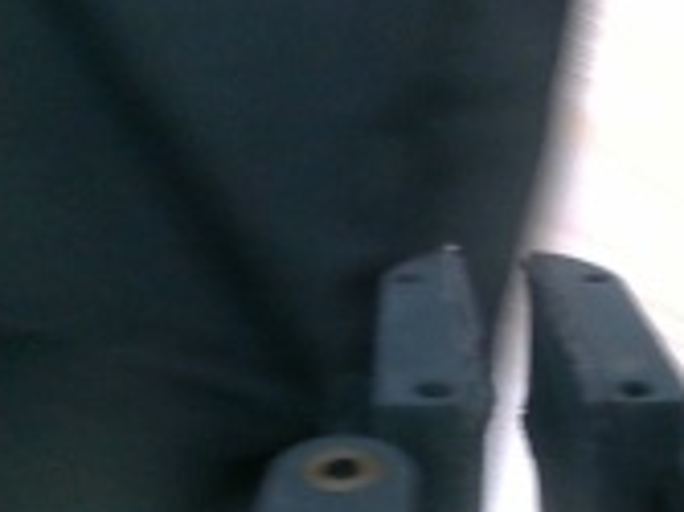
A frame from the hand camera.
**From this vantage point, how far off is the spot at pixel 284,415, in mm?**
I'd say 144 millimeters.

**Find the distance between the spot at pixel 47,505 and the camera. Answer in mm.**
About 137 millimeters.

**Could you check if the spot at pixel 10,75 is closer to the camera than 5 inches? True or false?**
false

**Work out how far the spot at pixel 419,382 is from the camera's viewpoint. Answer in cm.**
Looks like 7.8 centimeters.

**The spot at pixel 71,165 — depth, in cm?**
Maybe 17.2 centimeters.

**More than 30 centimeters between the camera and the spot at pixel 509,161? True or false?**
false

